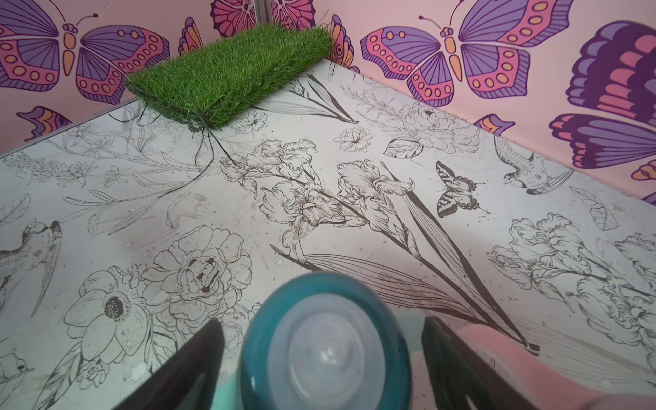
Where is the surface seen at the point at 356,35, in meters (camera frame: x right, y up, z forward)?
(0.073, 0.324, 0.483)

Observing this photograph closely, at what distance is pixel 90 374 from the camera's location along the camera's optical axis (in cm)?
19.6

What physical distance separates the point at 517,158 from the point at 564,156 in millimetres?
91

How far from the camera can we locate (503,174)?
33.4 cm

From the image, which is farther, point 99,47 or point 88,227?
point 99,47

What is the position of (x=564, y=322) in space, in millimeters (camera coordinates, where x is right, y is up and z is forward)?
(236, -110, 224)

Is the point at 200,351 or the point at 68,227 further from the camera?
the point at 68,227

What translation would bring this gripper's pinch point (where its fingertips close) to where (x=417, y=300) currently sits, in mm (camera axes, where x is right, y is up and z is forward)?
(96, -43, 138)

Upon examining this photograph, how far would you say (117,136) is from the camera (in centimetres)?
36.7

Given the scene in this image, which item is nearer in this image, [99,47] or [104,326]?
[104,326]

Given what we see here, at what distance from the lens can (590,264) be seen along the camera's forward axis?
258 millimetres

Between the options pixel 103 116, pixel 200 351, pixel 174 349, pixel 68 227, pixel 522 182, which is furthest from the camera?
pixel 103 116

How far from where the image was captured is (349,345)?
0.08 meters

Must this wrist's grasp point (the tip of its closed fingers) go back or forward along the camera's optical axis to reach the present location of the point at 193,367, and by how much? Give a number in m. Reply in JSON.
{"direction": "back", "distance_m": 0.021}

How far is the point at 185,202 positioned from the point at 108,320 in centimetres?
13.3

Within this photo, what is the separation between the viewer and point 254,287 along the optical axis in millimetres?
238

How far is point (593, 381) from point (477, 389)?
0.828 feet

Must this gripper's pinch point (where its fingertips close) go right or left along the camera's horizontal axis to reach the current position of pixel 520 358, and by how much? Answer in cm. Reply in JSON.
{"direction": "right", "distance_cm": 9.6}

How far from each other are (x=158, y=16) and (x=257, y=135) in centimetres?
34.0

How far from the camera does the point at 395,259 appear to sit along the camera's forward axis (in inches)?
10.15

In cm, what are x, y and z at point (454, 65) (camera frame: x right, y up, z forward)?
(23.0, 21.9, 39.9)

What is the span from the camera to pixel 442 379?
83 mm

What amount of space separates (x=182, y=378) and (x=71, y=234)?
1.057ft

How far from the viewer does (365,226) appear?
28.2cm

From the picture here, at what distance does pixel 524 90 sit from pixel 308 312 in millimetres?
463

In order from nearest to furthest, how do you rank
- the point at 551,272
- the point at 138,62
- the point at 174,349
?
the point at 174,349
the point at 551,272
the point at 138,62

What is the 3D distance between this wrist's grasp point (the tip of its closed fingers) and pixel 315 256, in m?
0.16
